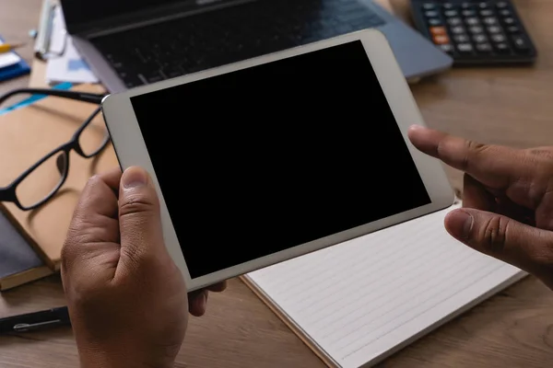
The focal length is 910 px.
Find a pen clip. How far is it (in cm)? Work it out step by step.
Location: (34, 326)
Edge pixels: (14, 328), (61, 321)
Span in pixels = sqrt((61 - 14)**2 + (328 - 321)**2) = 48 px
Real span ~ 3.5 cm
Depth = focal length * real span / span in pixels = 910 * 3.5 / 48 = 66.4 cm
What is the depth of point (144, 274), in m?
0.594
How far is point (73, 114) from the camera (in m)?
0.821
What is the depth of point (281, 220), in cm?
64.7
